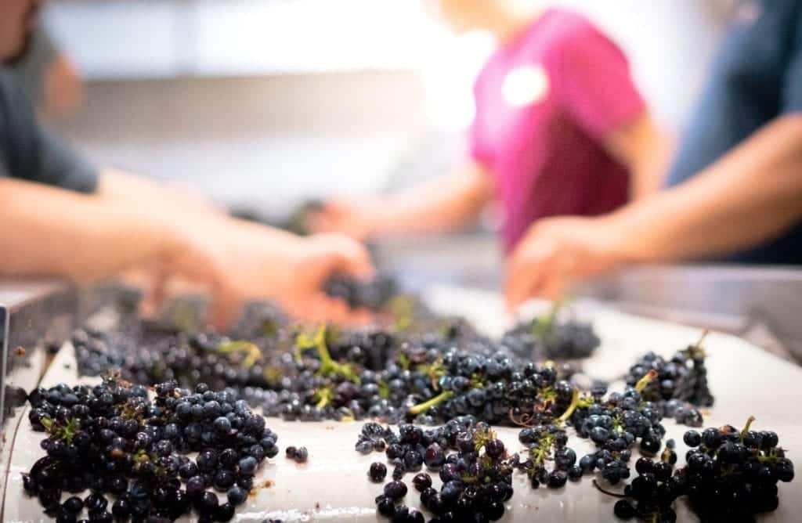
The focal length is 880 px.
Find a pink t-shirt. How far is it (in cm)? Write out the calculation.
Position in the image: (553, 122)
Edge pixels: (511, 247), (567, 11)
Span in pixels = √((567 - 511)² + (247 - 11)²) = 243 px
True span ≈ 42.7 cm
Distance = focal length × true span / span in pixels = 880 × 42.7 / 243 = 154.6 cm
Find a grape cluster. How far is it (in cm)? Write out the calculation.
Position in the image: (617, 428)
Edge pixels: (590, 471), (653, 370)
Span in pixels = √((653 - 590)² + (471 - 370)²) = 119 px
True span ≈ 11.0 cm
Distance = focal length × true span / span in pixels = 880 × 11.0 / 119 = 81.3 cm
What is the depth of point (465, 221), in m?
1.79
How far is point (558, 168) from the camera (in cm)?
155.5
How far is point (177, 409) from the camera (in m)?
0.79
